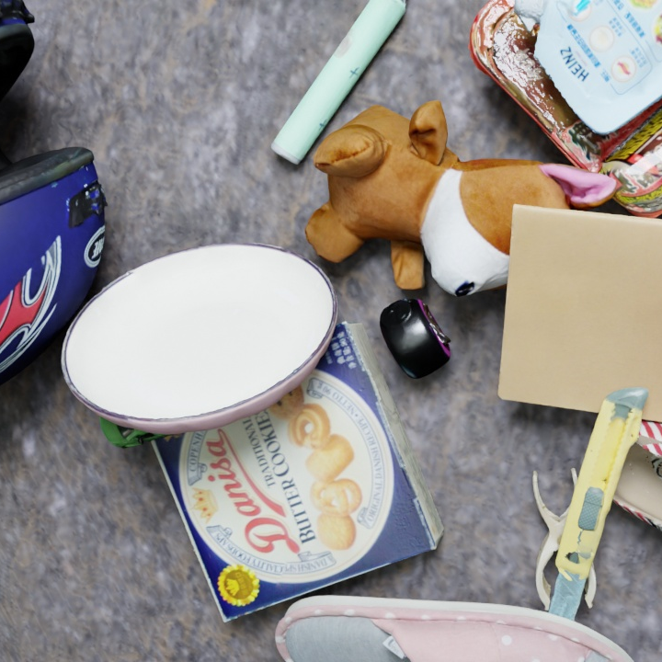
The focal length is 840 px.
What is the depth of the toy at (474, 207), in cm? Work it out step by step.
Edge pixels: (306, 237), (616, 182)
True span: about 21.8 cm
Span in the image = sqrt((616 - 306)^2 + (237 - 182)^2) = 315 px
Depth = focal length * true span / span in the image = 840 * 21.8 / 315 = 58.1 cm
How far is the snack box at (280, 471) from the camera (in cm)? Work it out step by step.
Edge pixels: (338, 325), (429, 551)
True span: about 18.7 cm
Span in the image = sqrt((429 - 338)^2 + (551 - 325)^2) = 244 px
Depth = focal length * true span / span in the image = 840 * 18.7 / 244 = 64.4 cm
